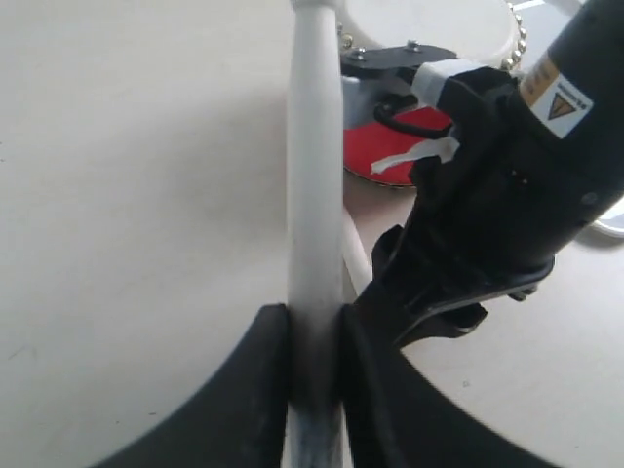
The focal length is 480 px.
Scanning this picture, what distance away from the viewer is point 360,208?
337 mm

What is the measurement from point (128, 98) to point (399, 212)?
22.6 centimetres

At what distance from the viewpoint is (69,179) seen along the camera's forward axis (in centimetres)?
33.0

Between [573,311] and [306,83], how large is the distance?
0.894ft

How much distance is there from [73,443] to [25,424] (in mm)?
27

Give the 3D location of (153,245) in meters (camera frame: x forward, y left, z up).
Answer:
(0.308, 0.100, -0.021)

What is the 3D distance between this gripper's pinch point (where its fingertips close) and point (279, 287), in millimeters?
181

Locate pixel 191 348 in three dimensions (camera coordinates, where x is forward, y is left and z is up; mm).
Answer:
(274, 67, -77)

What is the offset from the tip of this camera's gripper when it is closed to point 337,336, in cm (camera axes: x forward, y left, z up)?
(-0.8, -0.5, 0.3)

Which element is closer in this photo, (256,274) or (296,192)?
(296,192)

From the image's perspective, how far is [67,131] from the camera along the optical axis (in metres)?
0.353

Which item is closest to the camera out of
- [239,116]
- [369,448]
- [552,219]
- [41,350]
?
[369,448]

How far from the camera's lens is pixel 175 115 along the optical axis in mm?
371

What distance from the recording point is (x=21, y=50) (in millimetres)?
396

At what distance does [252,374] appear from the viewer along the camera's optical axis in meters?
0.083

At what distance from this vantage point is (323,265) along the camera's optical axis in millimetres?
112

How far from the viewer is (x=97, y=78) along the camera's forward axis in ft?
1.265

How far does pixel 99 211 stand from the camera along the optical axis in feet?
1.045

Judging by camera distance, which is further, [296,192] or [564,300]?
[564,300]

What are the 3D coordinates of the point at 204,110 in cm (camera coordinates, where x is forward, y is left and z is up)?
(37.7, 8.3, 8.0)

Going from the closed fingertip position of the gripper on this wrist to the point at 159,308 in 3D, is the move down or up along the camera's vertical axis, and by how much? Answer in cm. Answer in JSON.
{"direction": "down", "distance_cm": 2.5}

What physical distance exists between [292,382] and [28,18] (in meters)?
0.441

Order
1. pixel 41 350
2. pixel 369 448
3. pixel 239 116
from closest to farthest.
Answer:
pixel 369 448 → pixel 41 350 → pixel 239 116

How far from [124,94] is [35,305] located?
0.583 ft

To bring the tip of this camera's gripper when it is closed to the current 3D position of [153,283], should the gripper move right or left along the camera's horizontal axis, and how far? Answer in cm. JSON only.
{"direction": "left", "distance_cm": 9.7}

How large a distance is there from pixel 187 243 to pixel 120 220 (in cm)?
4.7

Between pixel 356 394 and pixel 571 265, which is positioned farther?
pixel 571 265
